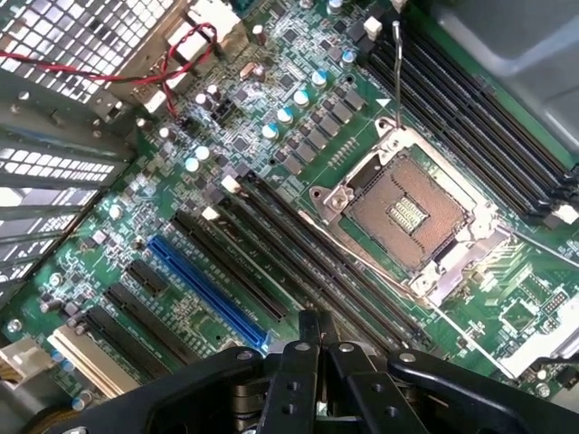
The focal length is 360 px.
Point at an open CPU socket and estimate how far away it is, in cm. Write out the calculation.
Location: (408, 213)
Opposite edges: (356, 163), (465, 268)
Size in the image = √((465 − 356)² + (268 − 163)²) = 151 px
Physical size ≈ 8.5 cm
Distance = focal length × physical size ÷ size in the image = 360 × 8.5 ÷ 151 = 20.3 cm
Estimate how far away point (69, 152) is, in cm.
16.1
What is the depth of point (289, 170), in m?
0.21
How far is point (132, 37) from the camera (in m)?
0.17
